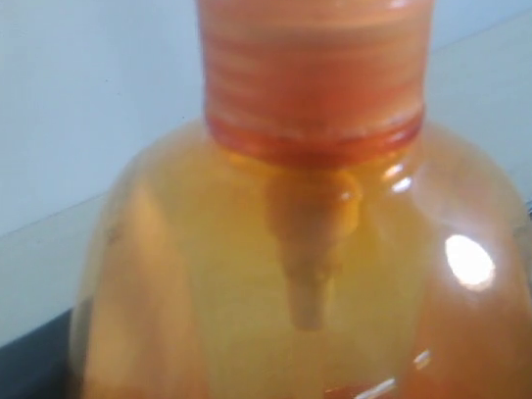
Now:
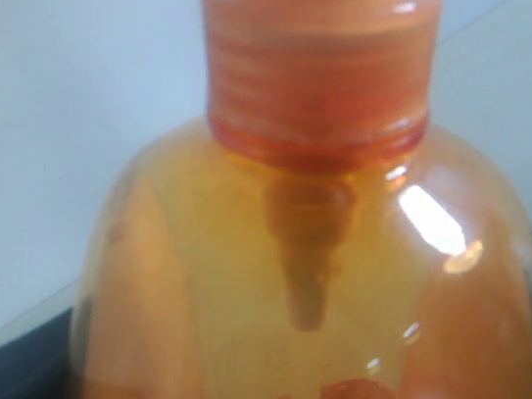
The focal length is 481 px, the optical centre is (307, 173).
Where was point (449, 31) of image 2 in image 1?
[503, 20]
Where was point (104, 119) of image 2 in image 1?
[168, 48]
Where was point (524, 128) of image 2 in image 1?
out of view
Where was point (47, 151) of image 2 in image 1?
[113, 68]
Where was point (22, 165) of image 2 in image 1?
[89, 77]
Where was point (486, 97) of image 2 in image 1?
[526, 88]
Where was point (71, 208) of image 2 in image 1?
[124, 125]
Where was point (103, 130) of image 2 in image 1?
[165, 59]
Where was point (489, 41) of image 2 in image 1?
out of view
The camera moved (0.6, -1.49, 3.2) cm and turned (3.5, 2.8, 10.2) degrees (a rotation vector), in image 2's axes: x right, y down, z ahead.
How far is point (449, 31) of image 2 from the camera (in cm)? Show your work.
Same point in image 1: (503, 20)
Lens distortion: small
Corrected for the turn = (503, 20) rotated by (-3.5, -2.8, -10.2) degrees = (446, 25)
Shift in y = 25 - 31 = -6 px, too small to triangulate
Depth ≈ 48.6 cm
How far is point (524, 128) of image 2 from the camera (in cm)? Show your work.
Same point in image 1: out of view, so can't triangulate
Depth ≈ 36.3 cm
